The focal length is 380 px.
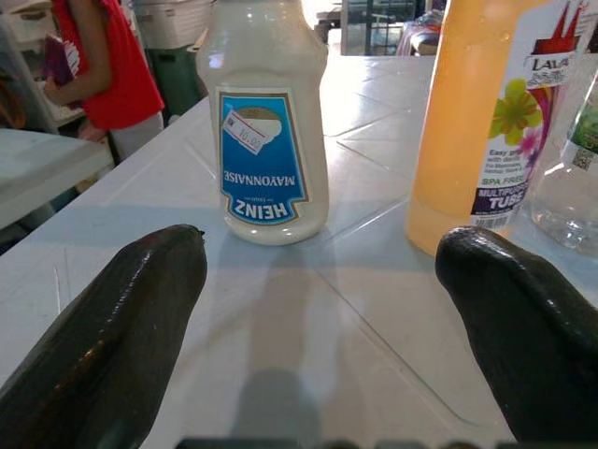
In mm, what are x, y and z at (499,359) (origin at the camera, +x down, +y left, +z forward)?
(27, -40, 77)

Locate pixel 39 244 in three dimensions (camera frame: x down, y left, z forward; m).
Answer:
(0.012, 0.157, 0.227)

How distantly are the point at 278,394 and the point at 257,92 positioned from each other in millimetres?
123

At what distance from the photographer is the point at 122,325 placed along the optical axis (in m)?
0.061

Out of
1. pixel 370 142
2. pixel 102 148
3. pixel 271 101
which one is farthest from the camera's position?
pixel 102 148

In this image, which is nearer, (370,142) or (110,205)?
(110,205)

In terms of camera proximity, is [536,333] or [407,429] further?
[407,429]

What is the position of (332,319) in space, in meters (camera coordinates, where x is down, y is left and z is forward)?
(0.043, -0.013, 0.173)

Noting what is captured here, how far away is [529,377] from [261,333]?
0.385ft

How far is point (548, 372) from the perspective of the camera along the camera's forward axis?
0.209 ft

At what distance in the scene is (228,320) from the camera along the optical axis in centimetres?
17.5

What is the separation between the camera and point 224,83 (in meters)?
0.164

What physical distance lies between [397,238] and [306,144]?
3.12 inches

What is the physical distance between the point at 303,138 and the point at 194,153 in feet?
0.578

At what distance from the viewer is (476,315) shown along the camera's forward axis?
0.280ft

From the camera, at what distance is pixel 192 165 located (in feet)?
1.012

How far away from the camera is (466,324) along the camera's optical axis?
0.092 m

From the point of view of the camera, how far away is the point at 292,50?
6.29 inches

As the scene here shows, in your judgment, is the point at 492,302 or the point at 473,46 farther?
the point at 473,46

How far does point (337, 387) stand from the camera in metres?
0.146

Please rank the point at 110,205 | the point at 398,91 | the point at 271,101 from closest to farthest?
1. the point at 271,101
2. the point at 110,205
3. the point at 398,91

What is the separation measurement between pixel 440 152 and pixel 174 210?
0.552ft

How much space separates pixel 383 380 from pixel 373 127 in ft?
0.858
